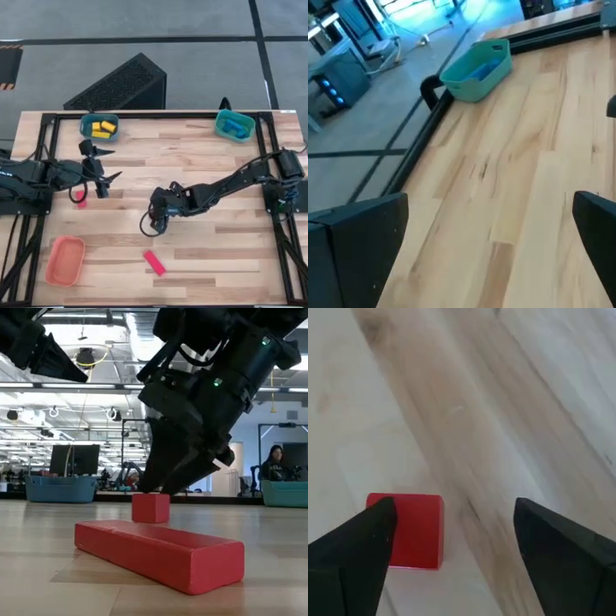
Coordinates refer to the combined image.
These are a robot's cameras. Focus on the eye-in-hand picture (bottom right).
Sideways move to line up with the red cube at pixel 406,531, please. Answer in mm. Positive means right. Answer: -19
